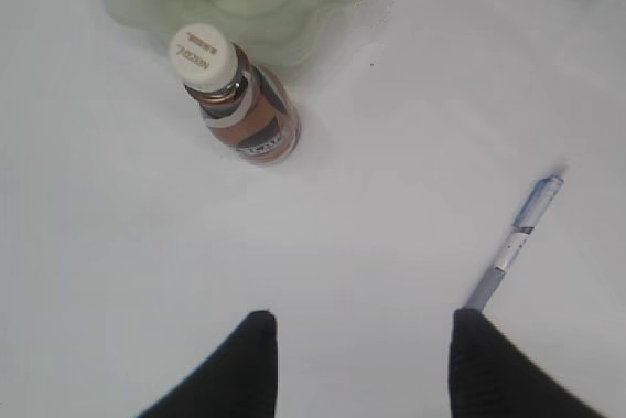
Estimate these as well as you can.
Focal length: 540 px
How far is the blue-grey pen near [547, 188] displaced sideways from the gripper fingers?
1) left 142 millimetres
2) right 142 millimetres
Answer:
2)
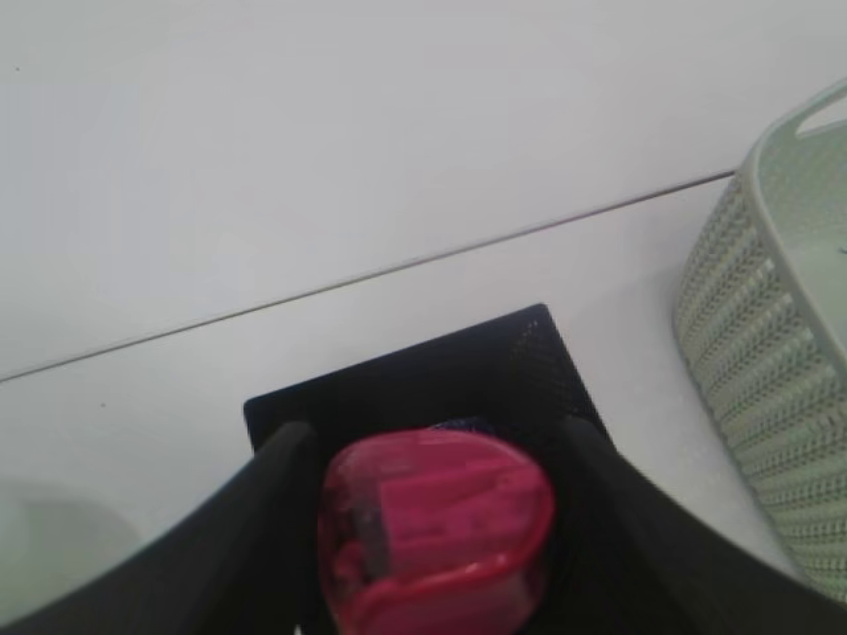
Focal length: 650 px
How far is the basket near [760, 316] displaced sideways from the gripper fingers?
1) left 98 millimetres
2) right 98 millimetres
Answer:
2)
